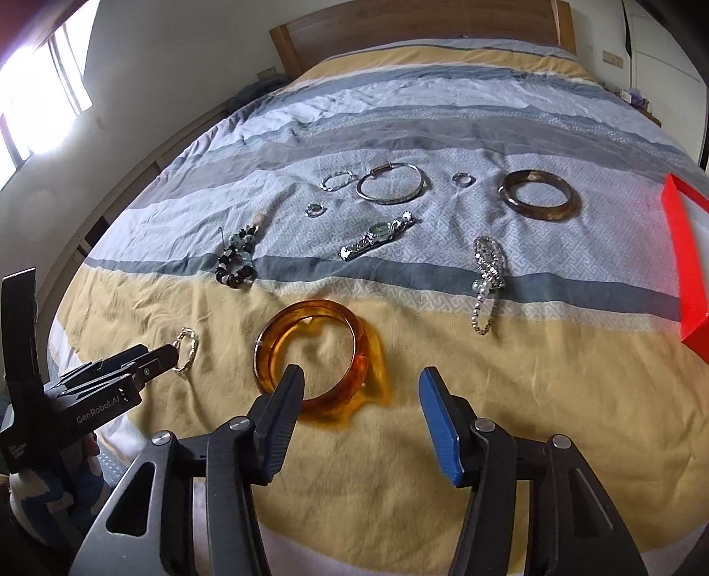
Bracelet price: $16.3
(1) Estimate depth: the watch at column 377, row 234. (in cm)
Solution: 21.8 cm
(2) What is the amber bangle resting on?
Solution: It is resting on the yellow part of the bedspread.
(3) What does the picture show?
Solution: Several bracelets, rings and other pieces of jewelry are spread out on a striped bedspread, with black gripper jaws in the foreground.
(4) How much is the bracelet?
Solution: $16.3
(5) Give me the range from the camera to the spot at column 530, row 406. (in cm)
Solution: 11.6 cm
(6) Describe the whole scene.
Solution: A bed with a wooden headboard is covered in a yellow, grey and white striped spread, with assorted jewelry laid out on it. Black gripper jaws reach in from the bottom, and another gripper at the left holds a small chain-like piece. There is a bright window at the upper left and a red-edged object at the right.
